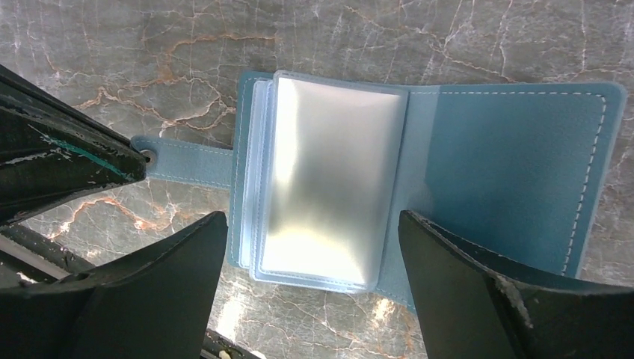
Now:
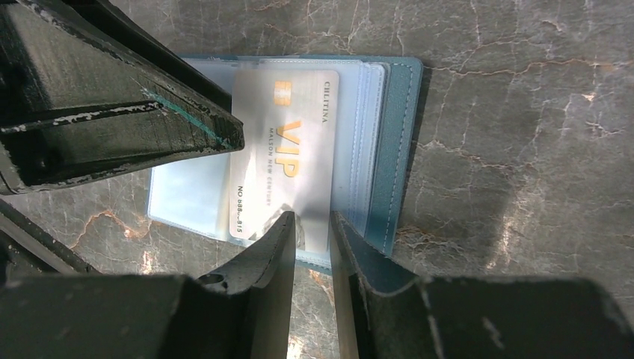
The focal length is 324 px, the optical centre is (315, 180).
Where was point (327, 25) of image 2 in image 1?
[423, 21]
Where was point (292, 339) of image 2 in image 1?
[350, 335]
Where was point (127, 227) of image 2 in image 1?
[139, 218]
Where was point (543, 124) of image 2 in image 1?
[629, 151]
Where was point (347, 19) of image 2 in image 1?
[446, 18]
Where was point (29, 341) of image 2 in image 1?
on the gripper
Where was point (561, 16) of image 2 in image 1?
out of view
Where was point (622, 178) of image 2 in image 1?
out of view
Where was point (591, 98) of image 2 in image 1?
out of view
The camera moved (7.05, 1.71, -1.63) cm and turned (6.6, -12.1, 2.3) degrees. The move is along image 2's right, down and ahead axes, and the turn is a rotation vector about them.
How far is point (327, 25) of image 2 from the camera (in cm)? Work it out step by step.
Match in image 1: (423, 21)
Lens distortion: small
With the camera's turn undone = (423, 21) rotated by (-6.6, 12.1, -2.3) degrees = (492, 47)
Shift in x = 492 - 327 = 165 px
Pixels from centre = 492 - 315 = 177 px
Depth = (focal length * move right - pixels from centre * move ahead) / shift = (324 * 7.05 - 177 * (-1.63)) / 165 = (2284.2 - (-288.51)) / 165 = 2572.71 / 165 = 15.6 cm
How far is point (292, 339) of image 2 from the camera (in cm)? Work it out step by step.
Match in image 1: (350, 335)
Lens distortion: small
With the camera's turn undone = (350, 335) rotated by (-6.6, 12.1, -2.3) degrees = (435, 390)
Shift in x = 435 - 292 = 143 px
Pixels from centre = 435 - 315 = 120 px
Depth = (focal length * move right - pixels from centre * move ahead) / shift = (324 * 7.05 - 120 * (-1.63)) / 143 = (2284.2 - (-195.6)) / 143 = 2479.8 / 143 = 17.3 cm
